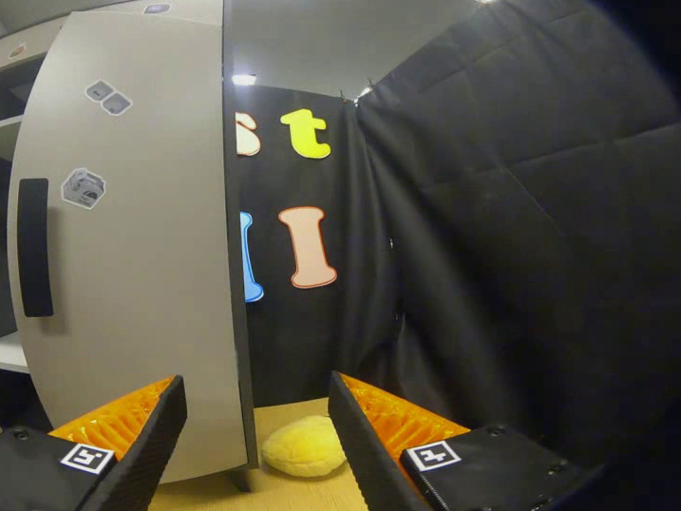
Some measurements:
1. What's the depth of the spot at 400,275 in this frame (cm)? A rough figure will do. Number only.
113
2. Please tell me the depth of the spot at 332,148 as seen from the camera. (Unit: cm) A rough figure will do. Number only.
116
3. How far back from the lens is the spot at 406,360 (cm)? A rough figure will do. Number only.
108
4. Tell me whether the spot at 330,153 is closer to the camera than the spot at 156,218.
no
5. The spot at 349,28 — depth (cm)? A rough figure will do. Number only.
157
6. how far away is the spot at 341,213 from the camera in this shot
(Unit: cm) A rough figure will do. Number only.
112
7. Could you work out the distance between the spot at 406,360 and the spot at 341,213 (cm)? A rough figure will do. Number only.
67
